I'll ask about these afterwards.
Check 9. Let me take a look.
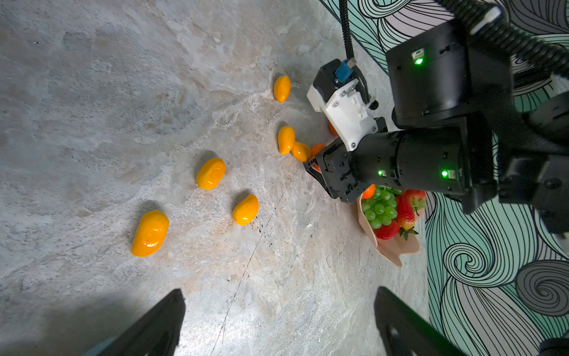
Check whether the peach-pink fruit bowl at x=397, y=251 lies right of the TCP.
yep
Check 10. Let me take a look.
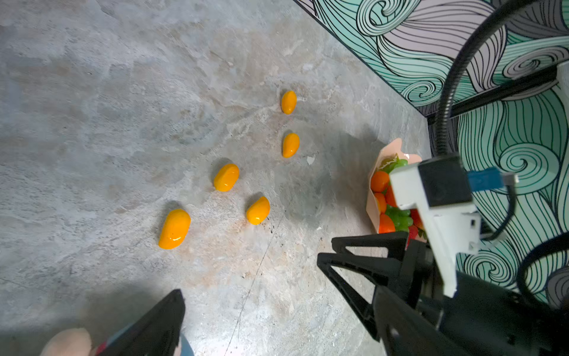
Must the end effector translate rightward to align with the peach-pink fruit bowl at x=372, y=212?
yep
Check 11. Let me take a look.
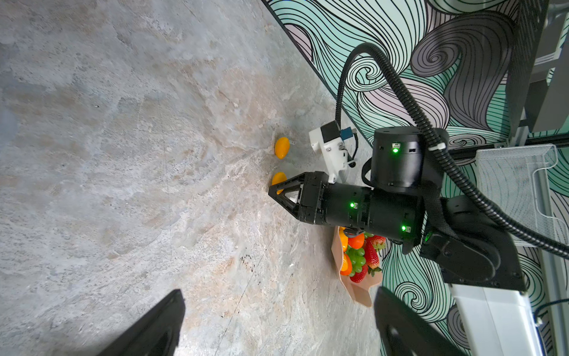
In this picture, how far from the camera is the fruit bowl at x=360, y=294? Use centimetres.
approximately 45.5 cm
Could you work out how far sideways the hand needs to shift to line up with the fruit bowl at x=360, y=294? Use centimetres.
right 18.4 cm
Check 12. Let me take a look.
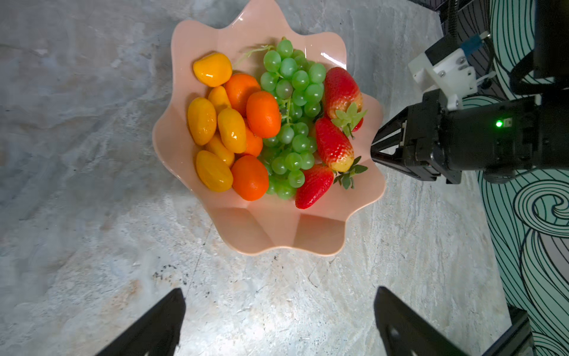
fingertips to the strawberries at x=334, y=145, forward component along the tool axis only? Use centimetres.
approximately 14.3 cm
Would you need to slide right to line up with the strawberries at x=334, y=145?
yep
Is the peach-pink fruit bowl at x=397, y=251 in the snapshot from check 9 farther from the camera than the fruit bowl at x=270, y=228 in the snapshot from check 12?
yep
